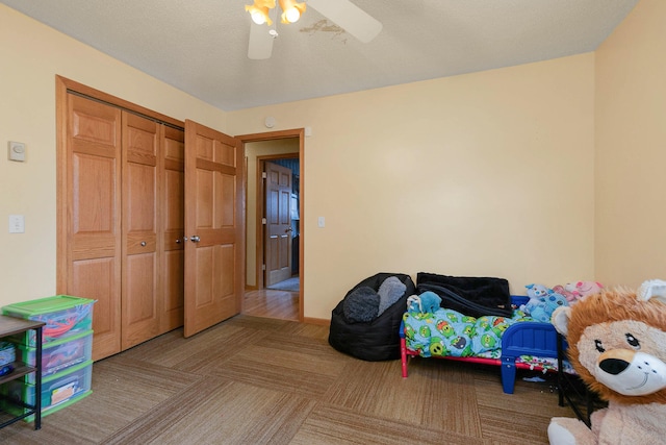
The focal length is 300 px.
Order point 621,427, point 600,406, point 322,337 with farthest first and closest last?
point 322,337 → point 600,406 → point 621,427

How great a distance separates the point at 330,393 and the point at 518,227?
2.02 meters

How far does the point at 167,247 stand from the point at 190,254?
0.30 m

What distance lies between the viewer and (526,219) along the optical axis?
99.3 inches

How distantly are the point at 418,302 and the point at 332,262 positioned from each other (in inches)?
43.9

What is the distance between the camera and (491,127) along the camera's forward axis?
8.55 feet

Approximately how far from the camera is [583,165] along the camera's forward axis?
7.84 ft

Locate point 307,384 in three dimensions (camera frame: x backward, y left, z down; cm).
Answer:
(-202, 17, 110)

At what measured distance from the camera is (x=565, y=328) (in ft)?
4.78

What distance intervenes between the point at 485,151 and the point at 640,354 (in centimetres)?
192

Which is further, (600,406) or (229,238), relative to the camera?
(229,238)

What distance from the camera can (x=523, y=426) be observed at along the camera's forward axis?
1.58 metres

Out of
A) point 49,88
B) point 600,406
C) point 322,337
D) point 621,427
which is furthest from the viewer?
point 322,337

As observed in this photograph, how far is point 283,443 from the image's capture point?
58.2 inches

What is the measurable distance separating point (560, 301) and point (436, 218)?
1101 mm

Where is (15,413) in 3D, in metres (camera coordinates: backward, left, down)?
(-1.68, 1.80, 1.08)

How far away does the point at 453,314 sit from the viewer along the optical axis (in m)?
2.20

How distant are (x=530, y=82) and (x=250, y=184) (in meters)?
3.79

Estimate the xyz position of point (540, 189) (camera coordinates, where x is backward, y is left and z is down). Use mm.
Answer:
(-2484, -1736, -278)

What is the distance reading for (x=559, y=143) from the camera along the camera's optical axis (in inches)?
96.0

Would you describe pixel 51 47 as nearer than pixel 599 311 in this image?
No

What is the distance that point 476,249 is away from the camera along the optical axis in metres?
2.65

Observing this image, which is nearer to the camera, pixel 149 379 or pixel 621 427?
pixel 621 427
